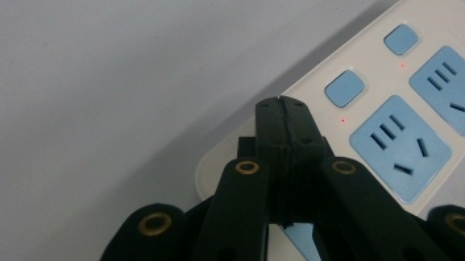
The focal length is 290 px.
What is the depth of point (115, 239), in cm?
5.3
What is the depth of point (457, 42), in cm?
14.1
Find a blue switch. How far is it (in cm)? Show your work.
Location: (344, 87)
Endpoints: (336, 79), (353, 98)
Span in the image = sqrt((353 - 336)^2 + (98 - 79)^2) = 25 px
Physical span: about 1.1 cm
Distance = focal length * physical span / span in the image = 290 * 1.1 / 25 = 12.8 cm
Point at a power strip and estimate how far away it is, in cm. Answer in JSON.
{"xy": [409, 92], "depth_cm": 12.8}
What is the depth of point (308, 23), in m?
0.169
